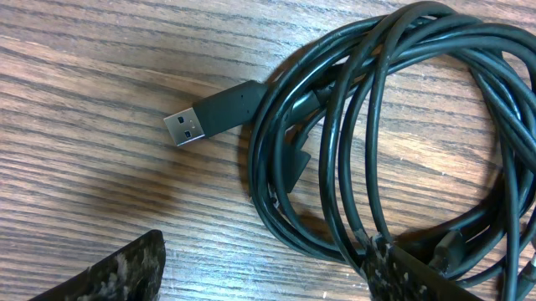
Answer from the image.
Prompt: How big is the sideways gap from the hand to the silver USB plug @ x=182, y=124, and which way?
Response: left: 32 millimetres

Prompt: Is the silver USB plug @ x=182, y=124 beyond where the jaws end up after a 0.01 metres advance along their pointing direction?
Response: yep

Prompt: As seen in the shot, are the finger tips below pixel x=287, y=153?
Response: yep

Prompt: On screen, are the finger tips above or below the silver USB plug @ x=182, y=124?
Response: below

